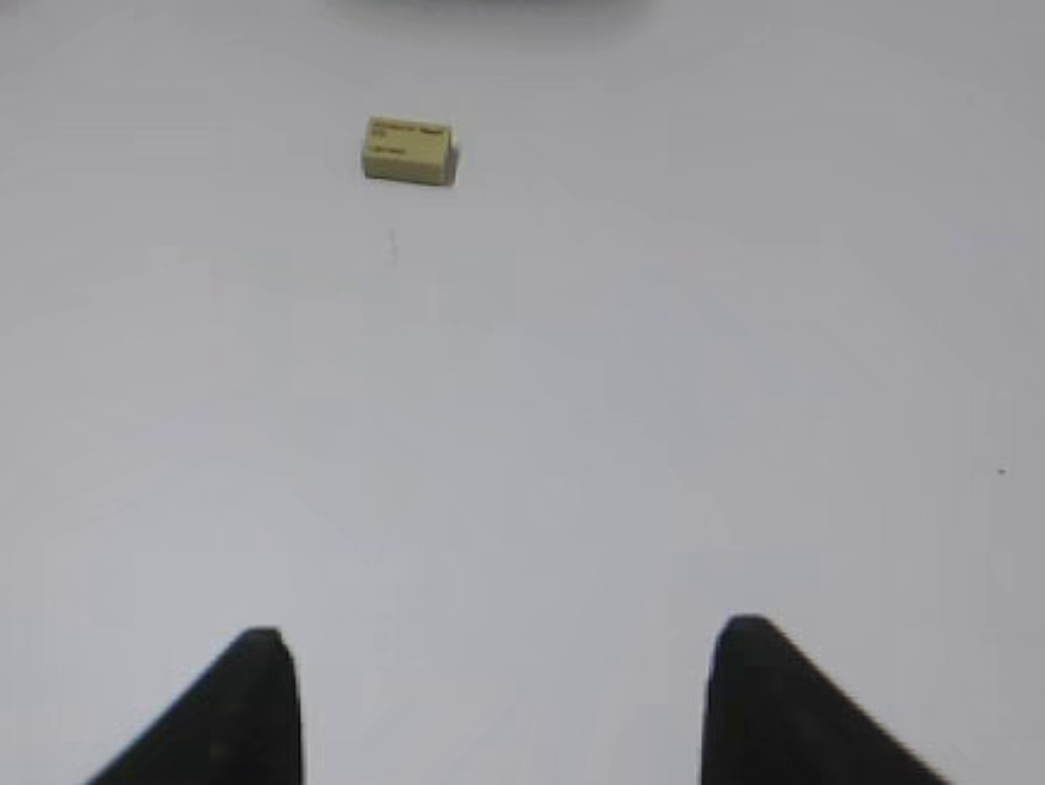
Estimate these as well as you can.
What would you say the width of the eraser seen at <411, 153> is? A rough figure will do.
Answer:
around 2 cm
